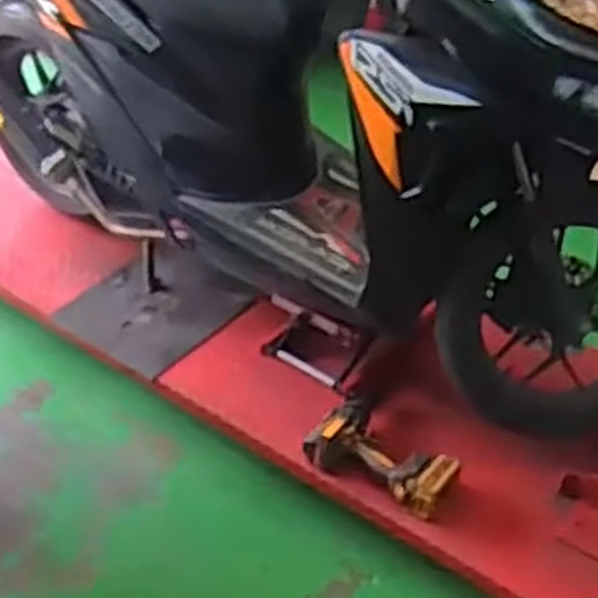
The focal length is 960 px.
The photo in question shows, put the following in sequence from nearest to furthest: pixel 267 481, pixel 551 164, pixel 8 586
pixel 551 164, pixel 8 586, pixel 267 481

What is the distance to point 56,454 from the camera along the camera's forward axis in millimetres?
1938

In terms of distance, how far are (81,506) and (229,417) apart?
34.0cm

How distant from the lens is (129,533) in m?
1.816

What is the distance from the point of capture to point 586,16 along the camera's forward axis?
1329mm

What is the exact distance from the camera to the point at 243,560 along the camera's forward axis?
1.780m

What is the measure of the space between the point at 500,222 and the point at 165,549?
2.829 ft

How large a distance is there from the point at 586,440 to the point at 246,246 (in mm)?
718

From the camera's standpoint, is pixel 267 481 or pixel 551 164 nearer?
pixel 551 164

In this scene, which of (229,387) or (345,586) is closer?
(345,586)

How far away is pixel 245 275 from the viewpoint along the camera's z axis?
1.874m

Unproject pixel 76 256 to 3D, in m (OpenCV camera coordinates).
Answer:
(-0.531, -0.101, 2.295)

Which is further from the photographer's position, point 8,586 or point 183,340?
point 183,340

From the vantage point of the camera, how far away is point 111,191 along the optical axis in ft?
6.414

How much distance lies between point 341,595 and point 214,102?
925mm

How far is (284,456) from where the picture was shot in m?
1.913

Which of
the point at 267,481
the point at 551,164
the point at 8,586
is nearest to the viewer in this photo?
the point at 551,164

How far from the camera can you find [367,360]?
1898mm

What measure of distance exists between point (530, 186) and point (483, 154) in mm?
92

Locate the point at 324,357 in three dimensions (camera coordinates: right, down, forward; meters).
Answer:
(0.051, 0.119, 1.928)

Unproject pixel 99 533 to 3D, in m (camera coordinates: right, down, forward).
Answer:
(-0.383, 0.450, 1.816)

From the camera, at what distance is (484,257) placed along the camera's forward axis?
167.4cm

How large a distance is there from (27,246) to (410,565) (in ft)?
4.012
